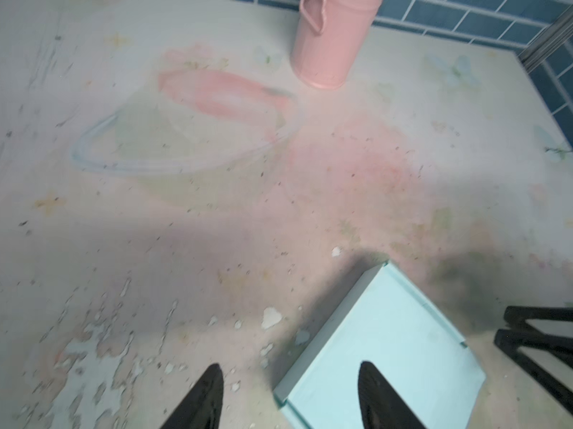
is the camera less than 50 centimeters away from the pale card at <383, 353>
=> yes
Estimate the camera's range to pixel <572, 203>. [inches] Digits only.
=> 16.3
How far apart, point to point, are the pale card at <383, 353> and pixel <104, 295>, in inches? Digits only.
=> 9.8
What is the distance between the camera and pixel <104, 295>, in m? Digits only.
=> 0.211
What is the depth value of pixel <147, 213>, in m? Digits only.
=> 0.249
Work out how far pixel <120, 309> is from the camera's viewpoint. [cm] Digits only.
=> 20.9
